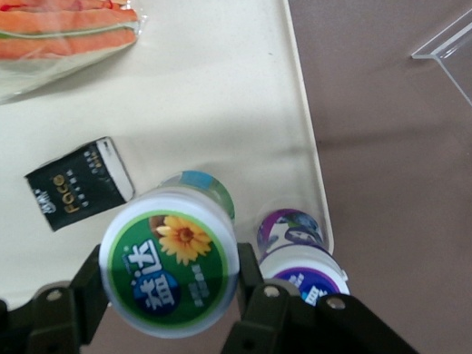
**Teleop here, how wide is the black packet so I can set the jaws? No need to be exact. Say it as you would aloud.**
Fifty millimetres.

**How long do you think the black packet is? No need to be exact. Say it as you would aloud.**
Seventy-four millimetres.

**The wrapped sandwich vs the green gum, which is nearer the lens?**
The green gum.

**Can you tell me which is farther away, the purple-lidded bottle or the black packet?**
The black packet.

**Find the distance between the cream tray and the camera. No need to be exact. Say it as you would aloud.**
Two hundred sixty-nine millimetres.

